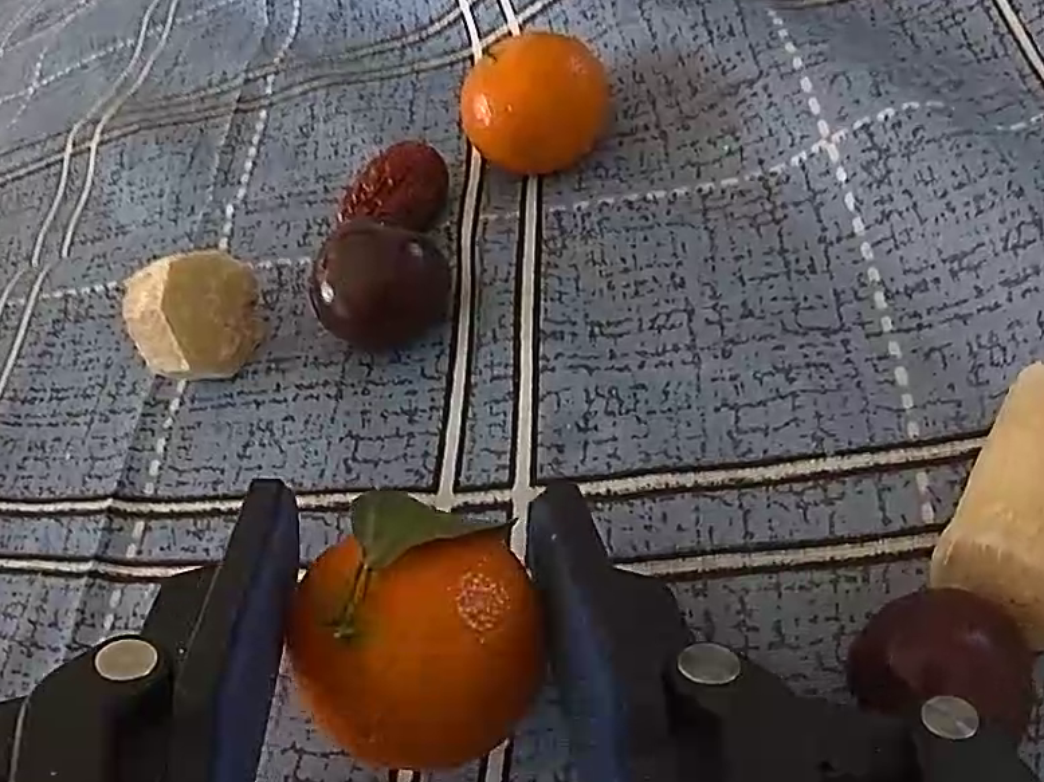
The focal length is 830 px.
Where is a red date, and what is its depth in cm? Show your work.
Location: (396, 184)
Edge pixels: (354, 178), (448, 191)
Size in the image = sqrt((448 - 354)^2 + (191 - 178)^2) = 95 px
True size: about 2.2 cm
Depth = focal length * true size / size in the image = 830 * 2.2 / 95 = 19.2 cm
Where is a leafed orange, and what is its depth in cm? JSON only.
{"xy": [416, 647], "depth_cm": 9.5}
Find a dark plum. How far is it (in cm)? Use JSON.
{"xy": [383, 285], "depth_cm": 16.6}
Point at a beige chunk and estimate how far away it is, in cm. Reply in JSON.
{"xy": [195, 315], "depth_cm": 18.0}
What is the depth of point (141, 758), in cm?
6.6
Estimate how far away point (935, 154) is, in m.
0.135
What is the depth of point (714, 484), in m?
0.130
